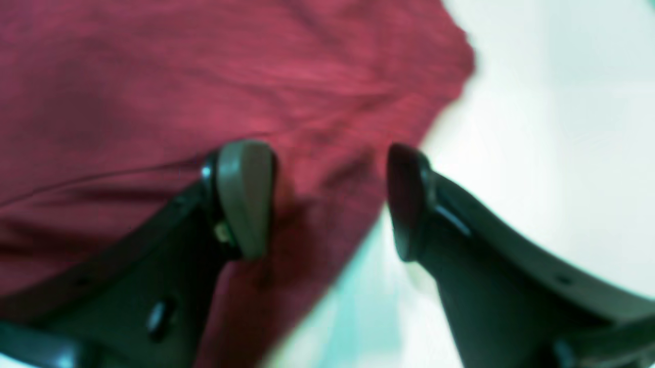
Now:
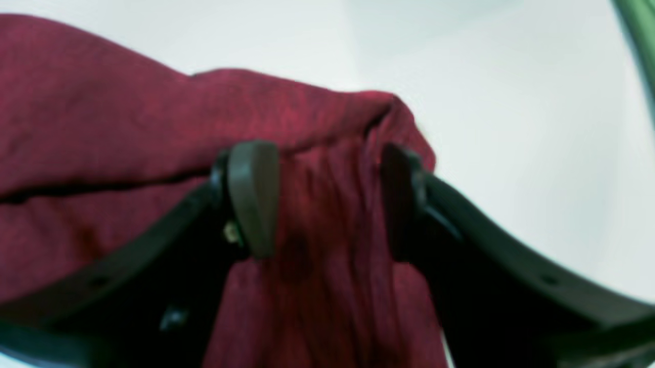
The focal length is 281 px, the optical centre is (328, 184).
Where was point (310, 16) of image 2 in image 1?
[493, 25]
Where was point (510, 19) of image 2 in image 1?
[653, 79]
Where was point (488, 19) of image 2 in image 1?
[635, 73]
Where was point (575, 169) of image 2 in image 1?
out of view
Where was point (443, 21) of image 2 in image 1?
[600, 63]
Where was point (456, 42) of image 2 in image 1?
[610, 82]
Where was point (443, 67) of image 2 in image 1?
[599, 99]
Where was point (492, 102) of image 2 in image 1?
[638, 140]
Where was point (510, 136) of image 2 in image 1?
[652, 172]
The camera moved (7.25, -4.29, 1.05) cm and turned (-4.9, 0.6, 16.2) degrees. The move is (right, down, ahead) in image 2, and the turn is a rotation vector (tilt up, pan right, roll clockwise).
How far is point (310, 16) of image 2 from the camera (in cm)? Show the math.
Match in image 1: (493, 25)
Lens distortion: small
Without the rotation = (493, 25) rotated by (4.9, -0.6, -16.2) degrees = (442, -50)
Parallax in x = 442 - 310 = 132 px
Pixels from centre = 442 - 328 = 114 px
Depth = (focal length * move right - pixels from centre * move ahead) / parallax = (281 * 7.25 - 114 * 1.05) / 132 = (2037.25 - 119.7) / 132 = 1917.55 / 132 = 14.5 cm
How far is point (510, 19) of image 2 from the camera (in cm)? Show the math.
Match in image 1: (653, 79)
Lens distortion: too large to triangulate
Depth: about 15.3 cm
